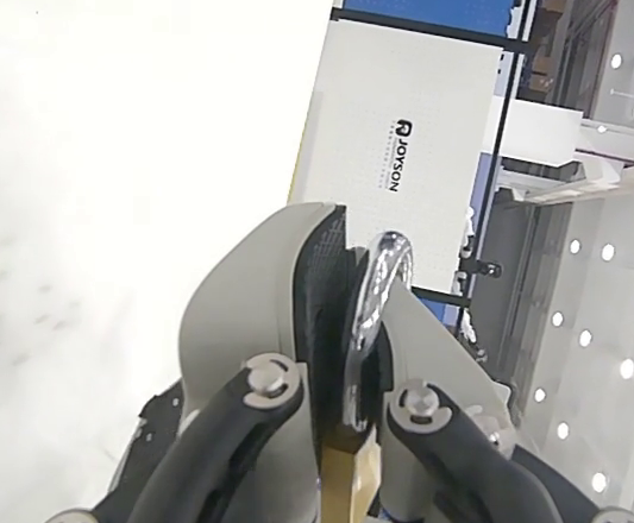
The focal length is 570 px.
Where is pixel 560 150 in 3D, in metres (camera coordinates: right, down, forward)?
(2.810, -1.284, 6.372)

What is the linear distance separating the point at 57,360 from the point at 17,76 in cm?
13.2

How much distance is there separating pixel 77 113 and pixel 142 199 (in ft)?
0.26

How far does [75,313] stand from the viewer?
27.5 cm

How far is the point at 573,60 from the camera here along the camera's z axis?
23.359 feet

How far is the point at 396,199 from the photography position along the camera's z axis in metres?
3.25

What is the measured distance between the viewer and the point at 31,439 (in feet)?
0.88

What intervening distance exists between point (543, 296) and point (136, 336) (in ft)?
26.11

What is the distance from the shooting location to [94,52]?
24.0cm

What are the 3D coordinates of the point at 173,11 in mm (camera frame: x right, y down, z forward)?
(-74, -128, 295)

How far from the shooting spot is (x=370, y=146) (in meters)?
3.26

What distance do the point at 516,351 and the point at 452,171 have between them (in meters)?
5.41

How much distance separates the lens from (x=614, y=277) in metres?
6.64

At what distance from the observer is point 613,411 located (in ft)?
21.19
